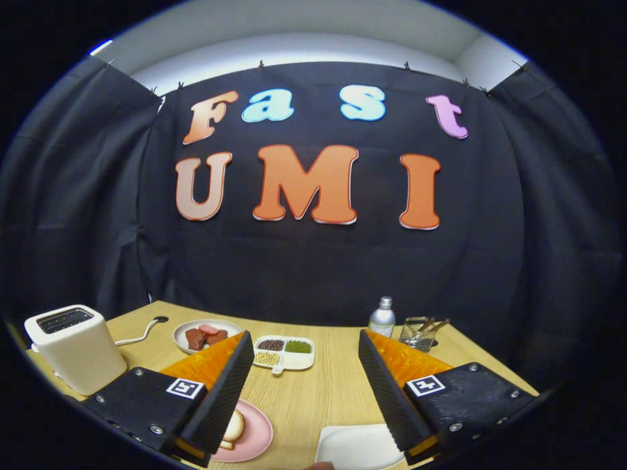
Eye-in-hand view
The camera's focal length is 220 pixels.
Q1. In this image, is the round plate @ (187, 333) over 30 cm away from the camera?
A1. Yes

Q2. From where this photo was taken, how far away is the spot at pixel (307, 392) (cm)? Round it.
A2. Around 33 cm

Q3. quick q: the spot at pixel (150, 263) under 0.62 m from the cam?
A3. No

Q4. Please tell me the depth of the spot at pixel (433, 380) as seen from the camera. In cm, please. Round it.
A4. Around 6 cm

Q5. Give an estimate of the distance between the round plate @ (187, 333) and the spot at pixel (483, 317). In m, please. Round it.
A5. Around 1.12 m

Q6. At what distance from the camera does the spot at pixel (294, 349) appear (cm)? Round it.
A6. Around 49 cm

